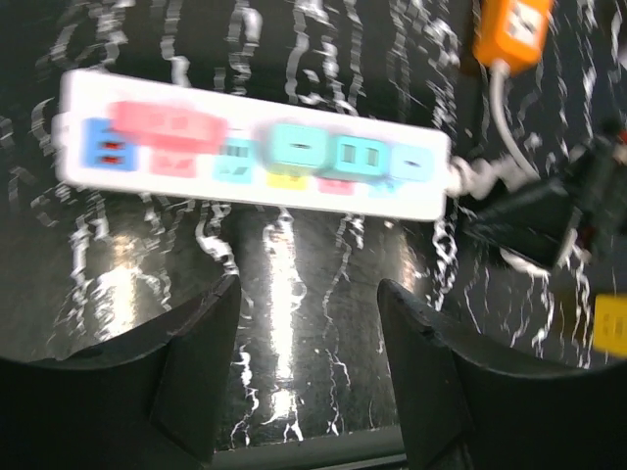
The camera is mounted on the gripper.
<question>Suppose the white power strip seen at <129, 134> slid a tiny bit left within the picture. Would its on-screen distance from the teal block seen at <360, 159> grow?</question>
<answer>yes</answer>
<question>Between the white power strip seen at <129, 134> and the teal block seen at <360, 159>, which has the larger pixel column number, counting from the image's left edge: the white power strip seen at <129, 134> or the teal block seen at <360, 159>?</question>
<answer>the teal block</answer>
